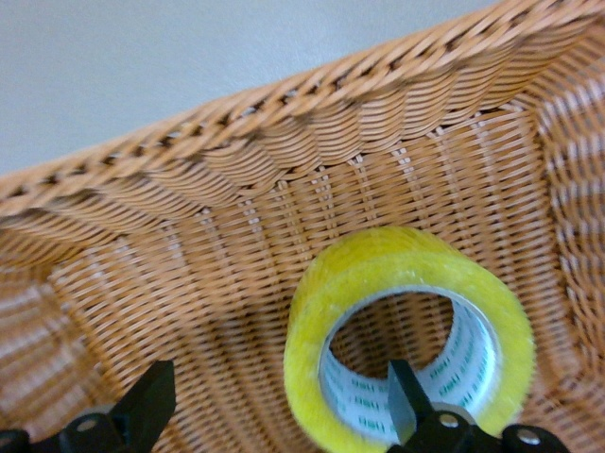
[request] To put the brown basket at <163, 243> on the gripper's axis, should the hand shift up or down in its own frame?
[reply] up
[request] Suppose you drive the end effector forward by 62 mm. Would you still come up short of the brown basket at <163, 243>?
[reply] no
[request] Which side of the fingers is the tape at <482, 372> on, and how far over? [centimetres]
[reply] 9.6 cm to the right
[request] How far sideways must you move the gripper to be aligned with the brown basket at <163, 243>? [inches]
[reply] 2.6 in to the left
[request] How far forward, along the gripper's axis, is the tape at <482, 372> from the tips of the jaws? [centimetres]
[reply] 1.1 cm
